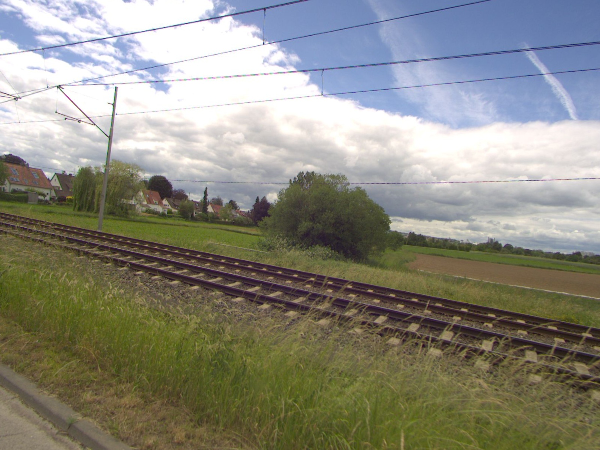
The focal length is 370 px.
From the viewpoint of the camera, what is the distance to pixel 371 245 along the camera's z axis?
36.0 metres

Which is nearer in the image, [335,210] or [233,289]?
[233,289]

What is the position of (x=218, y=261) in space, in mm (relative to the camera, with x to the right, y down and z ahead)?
(-3195, 1360, 14368)

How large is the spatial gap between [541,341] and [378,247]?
29144 millimetres

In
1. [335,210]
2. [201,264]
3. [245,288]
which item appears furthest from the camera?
[335,210]

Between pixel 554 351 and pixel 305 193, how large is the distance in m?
31.3

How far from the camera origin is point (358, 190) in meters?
35.2

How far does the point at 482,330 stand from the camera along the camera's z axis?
6.96 meters

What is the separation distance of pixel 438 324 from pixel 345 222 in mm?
28720

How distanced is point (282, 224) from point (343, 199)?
649 centimetres

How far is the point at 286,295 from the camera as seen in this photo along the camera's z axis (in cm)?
896

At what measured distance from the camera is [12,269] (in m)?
4.54

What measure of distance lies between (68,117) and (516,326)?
22.4 m

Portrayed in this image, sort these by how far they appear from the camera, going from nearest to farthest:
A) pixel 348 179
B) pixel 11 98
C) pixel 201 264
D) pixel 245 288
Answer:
pixel 245 288, pixel 201 264, pixel 11 98, pixel 348 179

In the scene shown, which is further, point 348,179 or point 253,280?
point 348,179

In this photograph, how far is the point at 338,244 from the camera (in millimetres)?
39355

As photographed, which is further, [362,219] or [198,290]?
[362,219]

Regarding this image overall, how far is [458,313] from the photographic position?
8.80m

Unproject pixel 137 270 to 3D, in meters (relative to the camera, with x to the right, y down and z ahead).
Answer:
(-4.34, 1.17, 9.71)

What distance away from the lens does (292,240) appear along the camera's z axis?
115 feet

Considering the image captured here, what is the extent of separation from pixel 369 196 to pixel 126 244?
86.0 feet

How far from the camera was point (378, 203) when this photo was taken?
35624mm

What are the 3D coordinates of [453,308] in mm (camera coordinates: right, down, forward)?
(4207, 2202, 10229)
